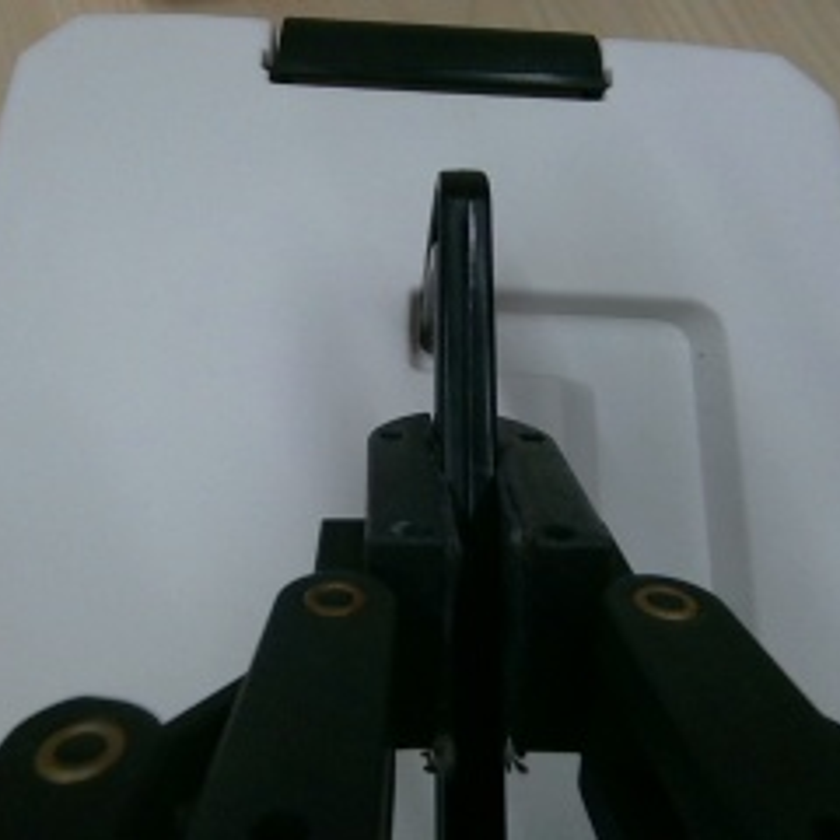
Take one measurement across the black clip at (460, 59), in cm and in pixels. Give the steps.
Actual size ≈ 7.0 cm
Endpoints: (267, 49), (607, 67)
Apparent size = sqrt((607 - 267)^2 + (67 - 49)^2) = 340 px
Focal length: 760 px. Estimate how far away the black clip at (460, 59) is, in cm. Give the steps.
Depth = focal length * actual size / apparent size = 760 * 7.0 / 340 = 15.6 cm
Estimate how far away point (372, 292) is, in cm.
13.4
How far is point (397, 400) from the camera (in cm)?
12.5
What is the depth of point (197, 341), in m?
0.14
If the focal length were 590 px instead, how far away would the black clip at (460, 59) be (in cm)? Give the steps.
Depth = focal length * actual size / apparent size = 590 * 7.0 / 340 = 12.1 cm
